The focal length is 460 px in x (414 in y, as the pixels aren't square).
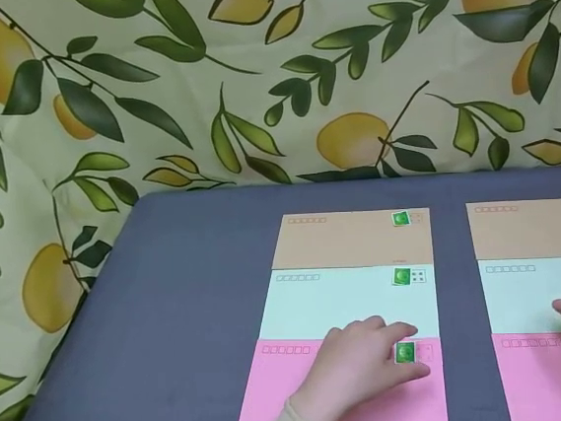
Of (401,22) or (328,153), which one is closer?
(401,22)

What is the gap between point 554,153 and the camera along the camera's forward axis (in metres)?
0.628

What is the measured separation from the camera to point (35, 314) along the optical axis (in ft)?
1.900

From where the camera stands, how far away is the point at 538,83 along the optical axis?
1.780 ft

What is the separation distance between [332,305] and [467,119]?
1.085ft

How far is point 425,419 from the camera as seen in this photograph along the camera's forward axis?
457 millimetres

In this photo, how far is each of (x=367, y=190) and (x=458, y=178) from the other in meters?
0.145

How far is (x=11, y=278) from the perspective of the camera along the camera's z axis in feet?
1.800

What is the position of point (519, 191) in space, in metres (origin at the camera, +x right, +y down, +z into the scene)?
(0.354, -0.030, 0.630)

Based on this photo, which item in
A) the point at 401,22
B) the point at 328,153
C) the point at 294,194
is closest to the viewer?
the point at 401,22

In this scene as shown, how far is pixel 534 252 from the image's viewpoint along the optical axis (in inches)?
21.98

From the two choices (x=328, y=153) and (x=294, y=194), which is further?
(x=294, y=194)

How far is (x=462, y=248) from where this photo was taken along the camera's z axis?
0.588 m

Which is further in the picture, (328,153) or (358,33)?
(328,153)

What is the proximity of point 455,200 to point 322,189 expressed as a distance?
0.705ft

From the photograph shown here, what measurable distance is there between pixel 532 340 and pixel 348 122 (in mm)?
383

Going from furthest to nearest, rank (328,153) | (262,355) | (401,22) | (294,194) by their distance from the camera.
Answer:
(294,194) → (328,153) → (262,355) → (401,22)

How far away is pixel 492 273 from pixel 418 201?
0.554ft

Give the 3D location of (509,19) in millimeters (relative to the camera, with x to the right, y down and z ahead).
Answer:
(246, -229, 453)

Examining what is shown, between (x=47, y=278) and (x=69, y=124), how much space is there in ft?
0.758

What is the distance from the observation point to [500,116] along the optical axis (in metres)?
0.578

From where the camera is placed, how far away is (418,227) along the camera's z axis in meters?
0.631

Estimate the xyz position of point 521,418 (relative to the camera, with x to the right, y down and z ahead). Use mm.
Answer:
(239, 228, 432)
